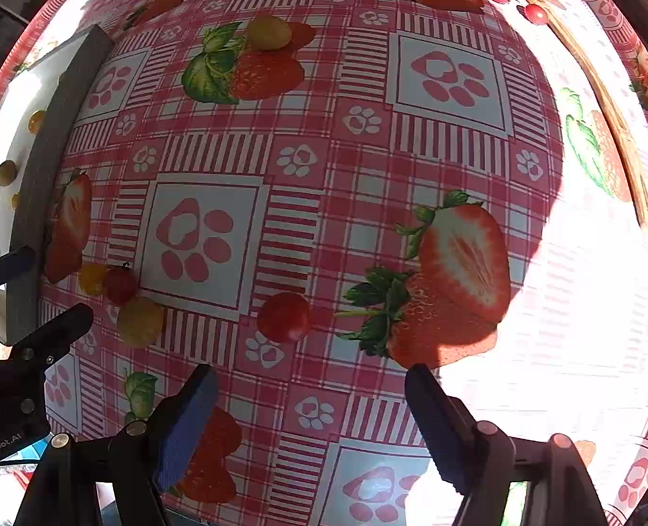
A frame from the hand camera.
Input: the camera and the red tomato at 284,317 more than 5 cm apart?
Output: yes
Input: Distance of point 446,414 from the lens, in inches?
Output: It's roughly 2.9 in from the lens.
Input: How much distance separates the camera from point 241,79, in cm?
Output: I'd say 14.7 cm.
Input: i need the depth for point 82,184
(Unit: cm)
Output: I'd say 15.3 cm.
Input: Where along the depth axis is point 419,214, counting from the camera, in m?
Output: About 0.134 m.
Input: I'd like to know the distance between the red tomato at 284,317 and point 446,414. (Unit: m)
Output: Looks like 0.073 m.
